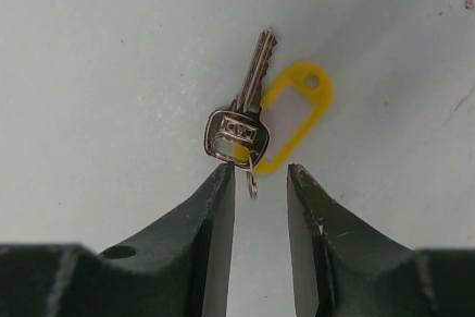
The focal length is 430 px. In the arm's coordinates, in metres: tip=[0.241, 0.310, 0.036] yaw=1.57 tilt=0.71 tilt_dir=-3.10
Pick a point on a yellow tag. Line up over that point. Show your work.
Yellow tag: pixel (296, 101)
Spot straight below the gripper: (262, 158)
Offset right in the image ≈ 0.013 m
Offset up in the image ≈ 0.022 m
Image right, in the arm's axes = (cos(yaw), sin(yaw)) = (cos(1.57), sin(1.57)) = (0.001, 1.000)
Image up, in the arm's axes = (-sin(yaw), cos(yaw)) = (-1.000, 0.001)
Move = offset right × image right + offset up × image up = 0.013 × (0.001, 1.000) + 0.022 × (-1.000, 0.001) = (-0.022, 0.013) m
Target = tip + move = (0.241, 0.310) + (-0.022, 0.013) = (0.219, 0.323) m
Length of the move = √((-0.022)² + 0.013²) = 0.026 m
Already lined up (within 0.02 m)? 0.026 ≥ 0.02, so no
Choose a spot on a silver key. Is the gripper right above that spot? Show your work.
Silver key: pixel (235, 125)
Spot straight below the gripper: (262, 158)
Offset right in the image ≈ -0.011 m
Offset up in the image ≈ 0.014 m
Image right, in the arm's axes = (cos(yaw), sin(yaw)) = (cos(1.57), sin(1.57)) = (0.001, 1.000)
Image up, in the arm's axes = (-sin(yaw), cos(yaw)) = (-1.000, 0.001)
Move = offset right × image right + offset up × image up = -0.011 × (0.001, 1.000) + 0.014 × (-1.000, 0.001) = (-0.014, -0.011) m
Target = tip + move = (0.241, 0.310) + (-0.014, -0.011) = (0.227, 0.299) m
Length of the move = √((-0.014)² + (-0.011)²) = 0.018 m
Lined up (within 0.02 m)? 0.018 < 0.02, so yes
